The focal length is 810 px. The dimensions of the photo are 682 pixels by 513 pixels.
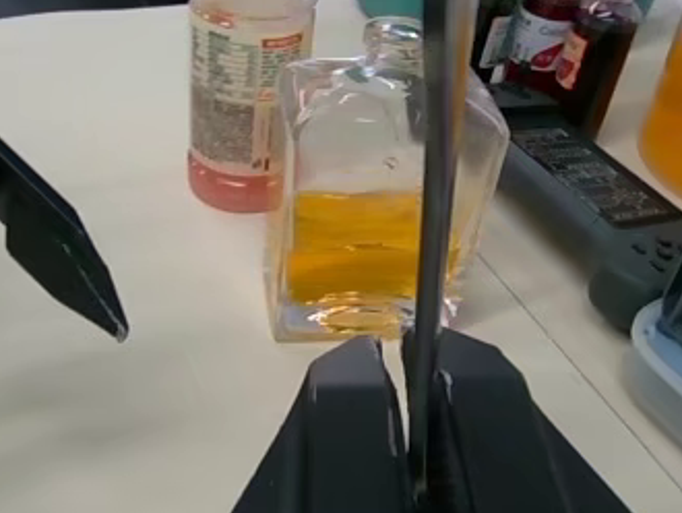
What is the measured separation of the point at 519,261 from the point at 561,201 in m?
0.04

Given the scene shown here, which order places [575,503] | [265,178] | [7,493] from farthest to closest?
[265,178]
[7,493]
[575,503]

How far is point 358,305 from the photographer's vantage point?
1.214 feet

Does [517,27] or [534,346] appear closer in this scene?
[534,346]

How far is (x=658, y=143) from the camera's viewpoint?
1.736 feet

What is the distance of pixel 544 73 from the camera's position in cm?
53.3

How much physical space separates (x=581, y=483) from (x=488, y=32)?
0.48 m

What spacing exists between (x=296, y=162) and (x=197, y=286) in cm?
9.8

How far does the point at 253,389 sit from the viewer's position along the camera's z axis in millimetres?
348

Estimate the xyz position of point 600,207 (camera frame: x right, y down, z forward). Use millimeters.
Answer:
(138, -26, 439)

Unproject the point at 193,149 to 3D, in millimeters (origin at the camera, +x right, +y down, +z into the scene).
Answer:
(-79, -56, 434)

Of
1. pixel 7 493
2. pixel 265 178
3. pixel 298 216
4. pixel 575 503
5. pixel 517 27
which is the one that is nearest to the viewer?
pixel 575 503

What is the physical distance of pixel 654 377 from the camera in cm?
35.3

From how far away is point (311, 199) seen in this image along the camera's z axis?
33.6cm

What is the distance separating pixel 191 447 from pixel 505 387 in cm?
26.1

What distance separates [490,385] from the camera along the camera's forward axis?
0.254 feet

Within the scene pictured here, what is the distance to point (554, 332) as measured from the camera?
0.41 meters

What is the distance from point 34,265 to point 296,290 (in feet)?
0.42

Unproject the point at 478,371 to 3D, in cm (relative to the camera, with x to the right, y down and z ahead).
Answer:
(1.3, 1.1, 8.0)

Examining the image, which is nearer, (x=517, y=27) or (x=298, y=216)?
(x=298, y=216)

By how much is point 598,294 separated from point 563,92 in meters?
0.17

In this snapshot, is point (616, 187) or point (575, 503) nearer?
point (575, 503)

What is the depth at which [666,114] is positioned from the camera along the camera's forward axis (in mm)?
521
